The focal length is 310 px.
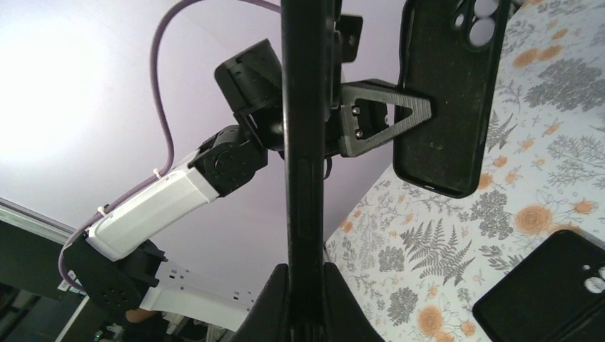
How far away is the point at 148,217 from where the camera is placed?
0.384 meters

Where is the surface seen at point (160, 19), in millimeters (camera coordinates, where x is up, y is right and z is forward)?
(301, -280, 592)

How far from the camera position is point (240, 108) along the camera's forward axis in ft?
1.108

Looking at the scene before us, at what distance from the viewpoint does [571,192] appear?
1.224 ft

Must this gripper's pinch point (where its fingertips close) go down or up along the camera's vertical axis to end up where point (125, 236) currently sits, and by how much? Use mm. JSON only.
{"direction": "down", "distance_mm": 47}

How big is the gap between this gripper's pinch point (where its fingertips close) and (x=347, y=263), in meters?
0.602

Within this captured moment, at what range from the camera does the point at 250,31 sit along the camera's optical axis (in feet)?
2.059

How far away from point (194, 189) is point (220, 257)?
1.685ft

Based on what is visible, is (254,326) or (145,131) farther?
(145,131)

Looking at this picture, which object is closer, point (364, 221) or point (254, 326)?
point (254, 326)

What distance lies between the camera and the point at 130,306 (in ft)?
1.381

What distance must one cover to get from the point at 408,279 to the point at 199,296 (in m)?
0.334

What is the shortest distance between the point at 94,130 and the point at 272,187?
0.409 meters

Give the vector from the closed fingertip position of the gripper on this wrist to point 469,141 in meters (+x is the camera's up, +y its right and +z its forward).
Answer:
(0.057, 0.117, 0.123)

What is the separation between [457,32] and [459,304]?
1.175ft

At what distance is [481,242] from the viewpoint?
434 mm

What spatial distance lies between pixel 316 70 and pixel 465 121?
197 mm

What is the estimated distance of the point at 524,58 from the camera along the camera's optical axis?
0.548 meters

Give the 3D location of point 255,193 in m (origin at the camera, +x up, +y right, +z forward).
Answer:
(-0.050, -0.121, 0.772)

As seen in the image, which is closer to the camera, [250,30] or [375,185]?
[250,30]

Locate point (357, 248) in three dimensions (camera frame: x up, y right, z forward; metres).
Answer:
(-0.161, 0.117, 0.662)

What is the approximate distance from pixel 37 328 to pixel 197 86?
389.4cm

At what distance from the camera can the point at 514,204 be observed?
0.424 meters

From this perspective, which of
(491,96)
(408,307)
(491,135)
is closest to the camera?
(491,96)

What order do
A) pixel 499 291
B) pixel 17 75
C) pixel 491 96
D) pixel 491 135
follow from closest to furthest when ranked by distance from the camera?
pixel 491 96, pixel 499 291, pixel 491 135, pixel 17 75

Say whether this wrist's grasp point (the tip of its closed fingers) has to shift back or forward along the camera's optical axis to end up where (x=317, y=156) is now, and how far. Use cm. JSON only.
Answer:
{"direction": "back", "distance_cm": 2.9}

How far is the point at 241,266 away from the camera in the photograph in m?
0.853
